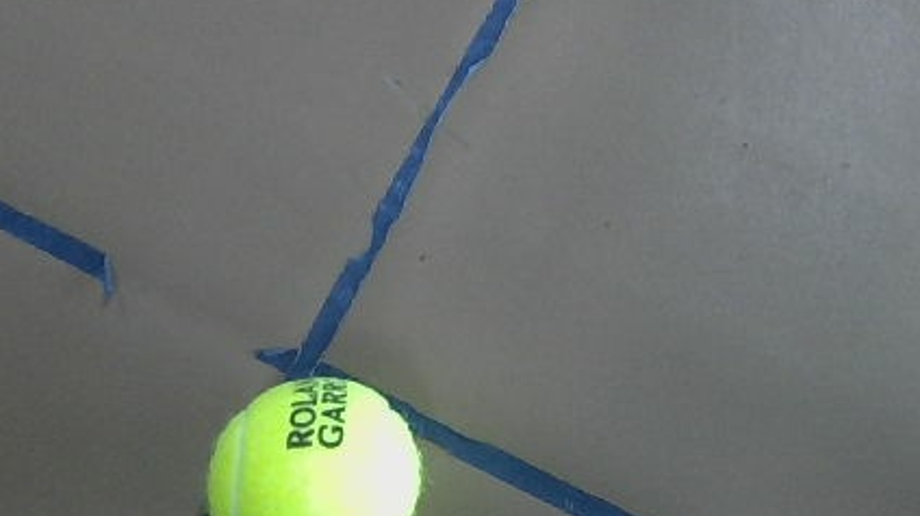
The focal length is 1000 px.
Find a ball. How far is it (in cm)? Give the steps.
Location: (315, 478)
Endpoints: (209, 482), (419, 482)
Apparent span = 419 - 209 = 210 px
True span ≈ 6.7 cm
Distance = focal length * true span / apparent span = 1000 * 6.7 / 210 = 31.9 cm
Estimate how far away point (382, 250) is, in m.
0.40
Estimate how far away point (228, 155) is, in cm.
40.9
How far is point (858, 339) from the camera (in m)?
0.39
